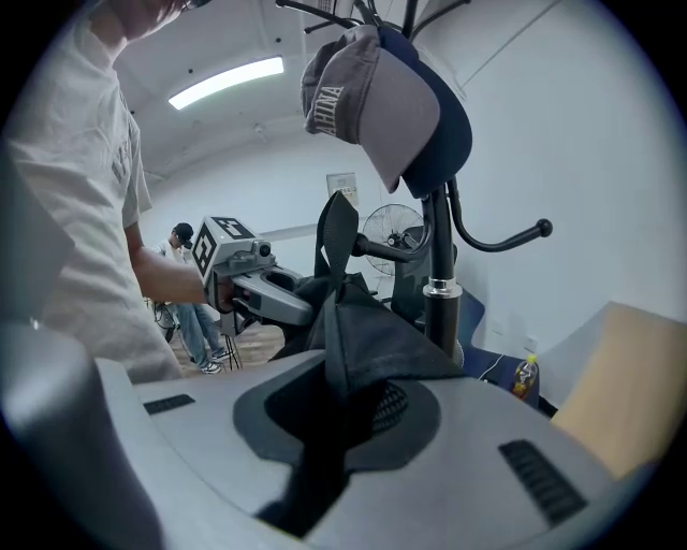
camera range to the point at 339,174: 2437 mm
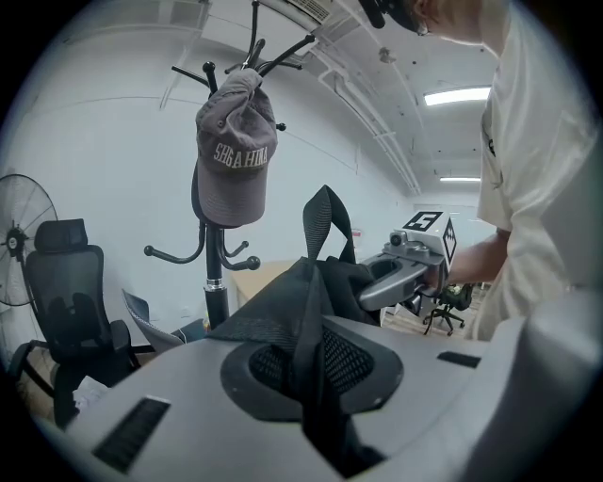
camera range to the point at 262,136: 178 mm
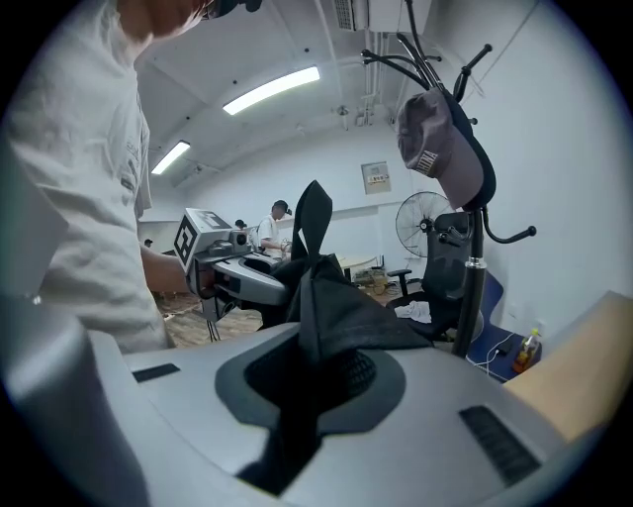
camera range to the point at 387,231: 2562 mm
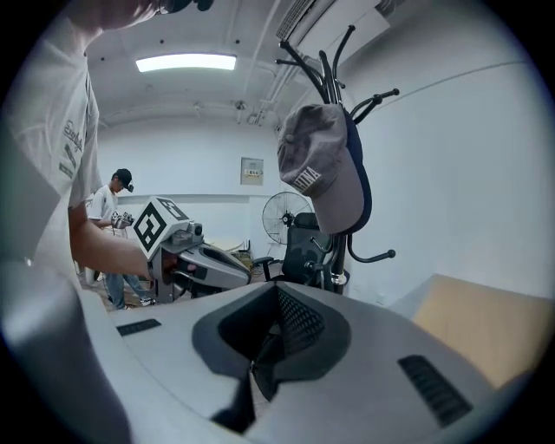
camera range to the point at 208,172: 2270 mm
